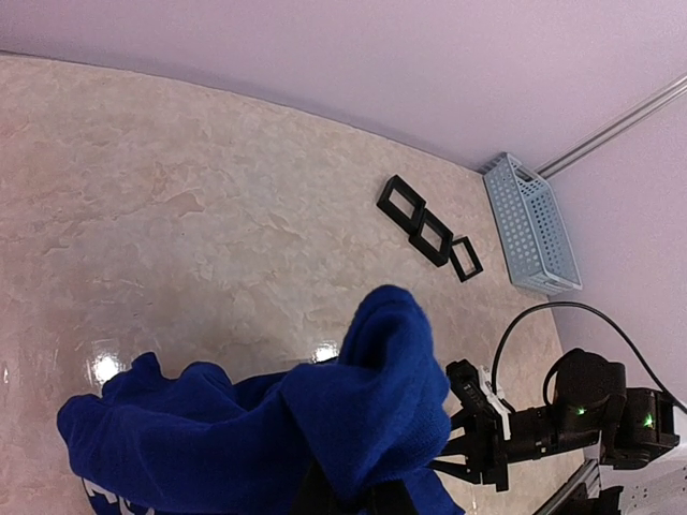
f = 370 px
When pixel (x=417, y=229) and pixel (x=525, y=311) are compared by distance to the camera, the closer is pixel (x=417, y=229).
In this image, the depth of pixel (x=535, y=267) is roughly 0.65m.
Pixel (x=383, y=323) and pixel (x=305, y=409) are 0.03m apart.
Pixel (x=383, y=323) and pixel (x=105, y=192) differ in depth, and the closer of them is pixel (x=383, y=323).
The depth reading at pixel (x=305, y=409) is 0.08m.
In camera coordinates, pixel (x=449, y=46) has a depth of 0.48m.
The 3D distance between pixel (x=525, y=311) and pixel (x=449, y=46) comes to 0.51m.
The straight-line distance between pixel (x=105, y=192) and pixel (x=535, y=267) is 0.70m.
